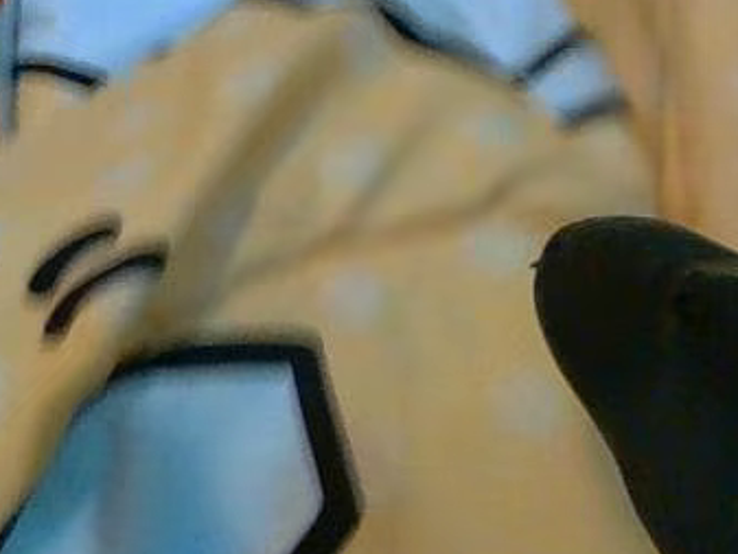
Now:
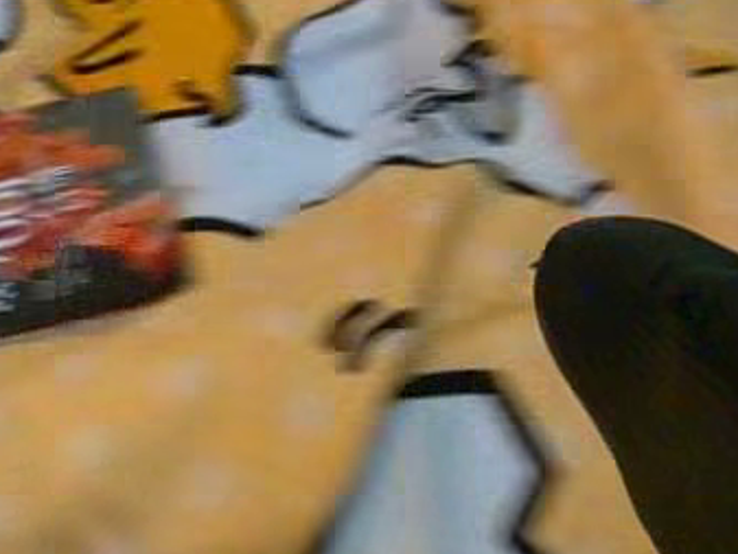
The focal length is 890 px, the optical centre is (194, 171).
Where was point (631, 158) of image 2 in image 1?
[625, 5]
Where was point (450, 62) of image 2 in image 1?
out of view
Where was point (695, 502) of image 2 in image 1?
on the gripper
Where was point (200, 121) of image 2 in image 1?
out of view
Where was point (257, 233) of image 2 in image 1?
[95, 80]
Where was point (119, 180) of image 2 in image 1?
out of view
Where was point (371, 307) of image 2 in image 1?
[116, 237]
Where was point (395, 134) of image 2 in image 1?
out of view
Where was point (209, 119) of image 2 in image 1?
out of view
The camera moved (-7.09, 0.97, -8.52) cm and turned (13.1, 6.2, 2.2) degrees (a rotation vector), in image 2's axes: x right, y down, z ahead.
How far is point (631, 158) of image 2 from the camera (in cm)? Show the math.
Match in image 1: (625, 5)
Lens distortion: small
Without the rotation = (625, 5) rotated by (-13.1, -6.2, -2.2) degrees = (503, 200)
Disparity in x = 503 - 631 = -128 px
Pixels from centre = 503 - 194 = 309 px
Depth = (focal length * move right - pixels from centre * move ahead) / disparity = (890 * (-7.09) - 309 * (-8.52)) / (-128) = (-6310.1 - (-2632.68)) / (-128) = -3677.42 / (-128) = 28.7 cm
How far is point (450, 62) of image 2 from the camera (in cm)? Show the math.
Match in image 1: out of view, so can't triangulate
Depth by eye: about 36.7 cm
